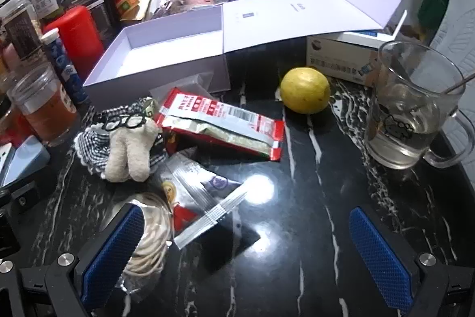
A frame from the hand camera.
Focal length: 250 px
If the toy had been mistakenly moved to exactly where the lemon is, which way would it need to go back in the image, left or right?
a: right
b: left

b

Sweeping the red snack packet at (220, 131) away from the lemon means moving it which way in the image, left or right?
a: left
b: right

a

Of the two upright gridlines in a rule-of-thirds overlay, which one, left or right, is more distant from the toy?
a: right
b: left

a

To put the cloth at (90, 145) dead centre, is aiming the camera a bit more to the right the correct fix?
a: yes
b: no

b

